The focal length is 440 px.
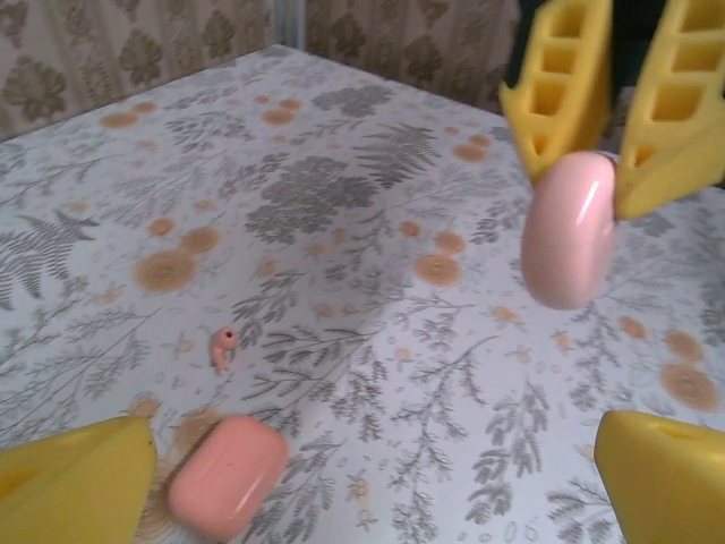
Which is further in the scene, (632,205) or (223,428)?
(223,428)

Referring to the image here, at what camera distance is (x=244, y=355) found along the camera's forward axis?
29.7 centimetres

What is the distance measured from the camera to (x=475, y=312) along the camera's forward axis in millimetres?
347

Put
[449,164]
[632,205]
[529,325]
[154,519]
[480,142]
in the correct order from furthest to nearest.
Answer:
[480,142] → [449,164] → [529,325] → [154,519] → [632,205]

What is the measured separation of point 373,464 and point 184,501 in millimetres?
101

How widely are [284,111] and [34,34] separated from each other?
0.272m

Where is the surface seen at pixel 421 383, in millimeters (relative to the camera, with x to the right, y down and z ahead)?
(37, 74, 296)

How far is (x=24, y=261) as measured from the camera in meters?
0.336

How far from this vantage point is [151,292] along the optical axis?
12.89 inches

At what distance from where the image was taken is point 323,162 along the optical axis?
0.483 metres

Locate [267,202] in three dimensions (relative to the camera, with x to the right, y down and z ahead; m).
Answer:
(-0.094, -0.067, 0.422)

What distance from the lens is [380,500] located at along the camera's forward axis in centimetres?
24.0

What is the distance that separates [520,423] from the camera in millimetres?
282

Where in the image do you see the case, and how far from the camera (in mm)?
(227, 476), 221 mm

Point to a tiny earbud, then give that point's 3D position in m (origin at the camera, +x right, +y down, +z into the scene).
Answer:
(223, 346), at (-0.093, 0.048, 0.287)

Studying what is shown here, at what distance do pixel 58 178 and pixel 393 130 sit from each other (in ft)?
1.202

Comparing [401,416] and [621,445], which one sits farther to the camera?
[401,416]

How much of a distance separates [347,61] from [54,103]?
453 millimetres

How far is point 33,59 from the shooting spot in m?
0.476
